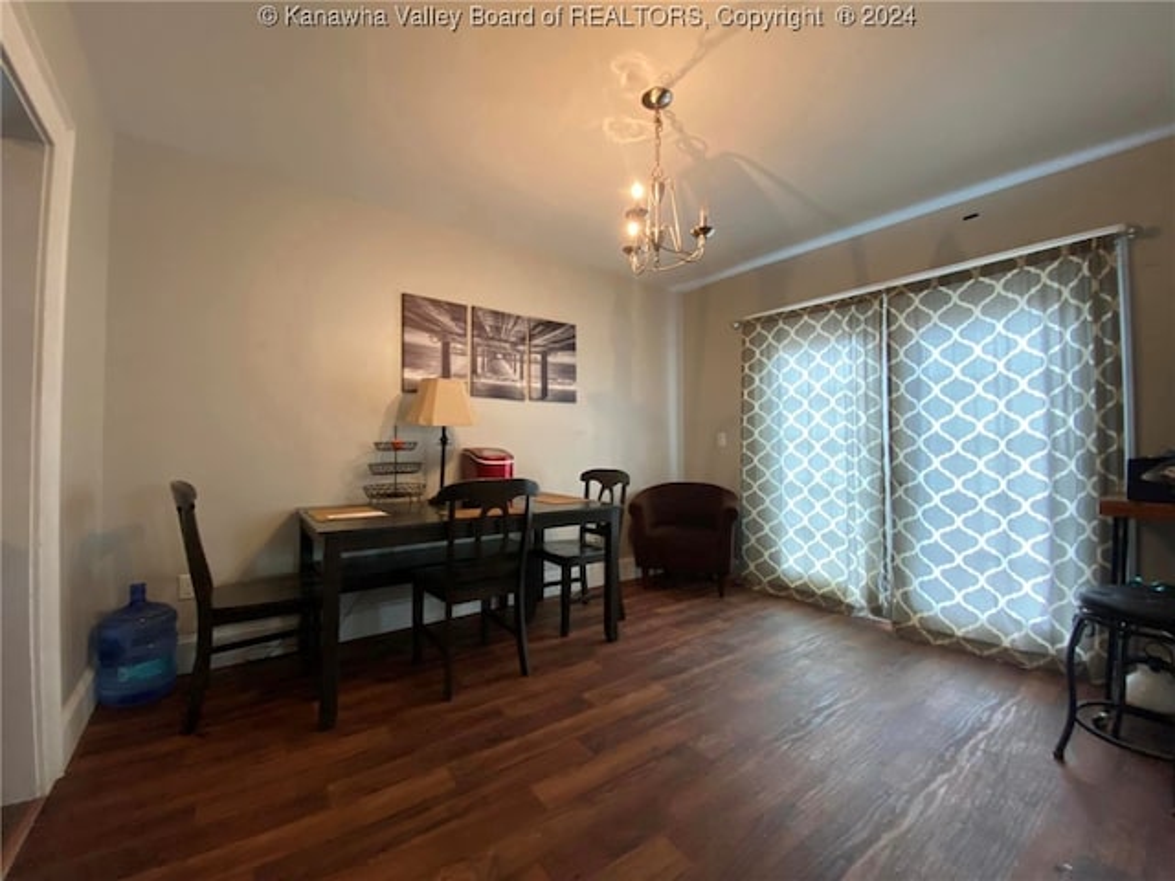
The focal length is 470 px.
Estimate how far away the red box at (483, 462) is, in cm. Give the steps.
Edges: (459, 463), (514, 463)
Actual span ≈ 33.5 cm
Span in pixels = 514 - 459 = 55 px
Distance = focal length · actual span / span in pixels = 470 · 33.5 / 55 = 286.3 cm
